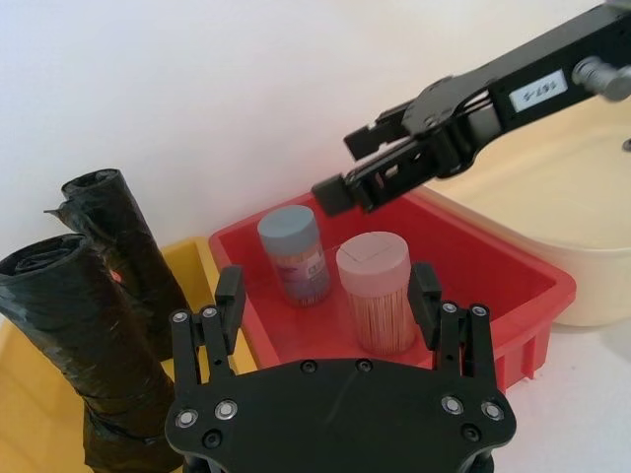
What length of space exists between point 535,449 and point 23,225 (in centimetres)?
40.6

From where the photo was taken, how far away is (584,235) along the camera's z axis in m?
0.366

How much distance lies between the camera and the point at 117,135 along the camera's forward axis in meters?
0.323

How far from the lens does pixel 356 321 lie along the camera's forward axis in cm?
28.4

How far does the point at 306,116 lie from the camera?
38.6cm

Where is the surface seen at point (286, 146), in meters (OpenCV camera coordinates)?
(-0.028, -0.092, 0.389)

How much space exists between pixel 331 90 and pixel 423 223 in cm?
16.1

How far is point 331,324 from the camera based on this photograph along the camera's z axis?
0.338 m

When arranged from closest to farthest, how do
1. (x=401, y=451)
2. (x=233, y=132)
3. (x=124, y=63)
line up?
(x=401, y=451) < (x=124, y=63) < (x=233, y=132)

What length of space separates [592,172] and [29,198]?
0.570 meters

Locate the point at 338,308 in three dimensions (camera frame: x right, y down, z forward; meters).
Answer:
(0.022, 0.065, 0.353)

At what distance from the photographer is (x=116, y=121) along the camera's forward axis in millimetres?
319

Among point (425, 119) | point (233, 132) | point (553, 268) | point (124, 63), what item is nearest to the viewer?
point (425, 119)

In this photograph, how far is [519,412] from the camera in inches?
9.60

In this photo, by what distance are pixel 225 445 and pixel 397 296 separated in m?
0.185

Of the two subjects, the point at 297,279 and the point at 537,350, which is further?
the point at 297,279

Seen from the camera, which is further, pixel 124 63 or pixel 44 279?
pixel 124 63

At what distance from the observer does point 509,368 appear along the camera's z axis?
0.245 metres

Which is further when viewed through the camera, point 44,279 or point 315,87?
point 315,87

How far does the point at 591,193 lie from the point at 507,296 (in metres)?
0.227

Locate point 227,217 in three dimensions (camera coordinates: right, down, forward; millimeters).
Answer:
(-88, -21, 391)

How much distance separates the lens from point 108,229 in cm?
28.2

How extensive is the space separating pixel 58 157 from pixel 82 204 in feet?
0.243
